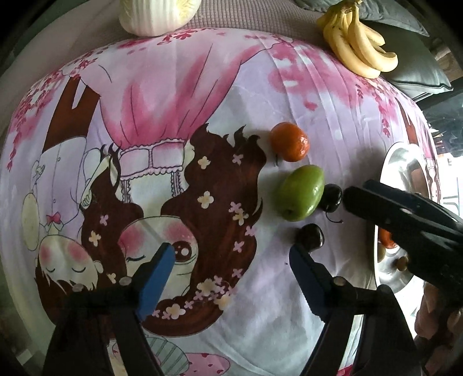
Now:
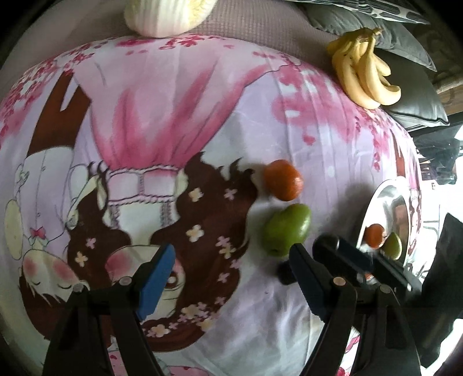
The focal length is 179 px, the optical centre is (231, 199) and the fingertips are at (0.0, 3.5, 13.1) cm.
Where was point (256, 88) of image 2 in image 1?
[252, 65]
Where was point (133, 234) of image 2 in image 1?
[145, 206]
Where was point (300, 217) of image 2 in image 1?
[313, 178]
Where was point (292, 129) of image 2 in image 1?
[292, 97]
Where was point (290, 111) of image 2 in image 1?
[288, 81]
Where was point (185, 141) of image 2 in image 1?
[189, 116]
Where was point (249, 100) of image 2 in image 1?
[247, 75]
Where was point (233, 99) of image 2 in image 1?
[230, 76]
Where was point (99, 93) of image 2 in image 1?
[106, 88]
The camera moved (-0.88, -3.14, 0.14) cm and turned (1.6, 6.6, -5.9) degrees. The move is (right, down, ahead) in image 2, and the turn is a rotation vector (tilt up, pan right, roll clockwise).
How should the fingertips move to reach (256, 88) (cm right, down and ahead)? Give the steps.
In image 1: (252, 65)
Lens distortion: too large to triangulate
Estimated depth ≈ 20.4 cm
Right of the camera ≈ 3.3 cm
Down from the camera ≈ -14.8 cm
Offset = (right, down, depth) − fingertips = (3.3, -14.8, 20.4) − (0.0, 3.5, 13.1) = (3.3, -18.3, 7.3) cm
Between the fingers? no
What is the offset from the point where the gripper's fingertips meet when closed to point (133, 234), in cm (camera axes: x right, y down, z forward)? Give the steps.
In image 1: (145, 206)
Lens distortion: too large to triangulate
Estimated depth ≈ 14.5 cm
Right of the camera ≈ -9.1 cm
Down from the camera ≈ 3.2 cm
Offset = (right, down, depth) − fingertips = (-9.1, 3.2, 14.5) − (0.0, 3.5, 13.1) = (-9.1, -0.3, 1.4) cm
Between the fingers? no
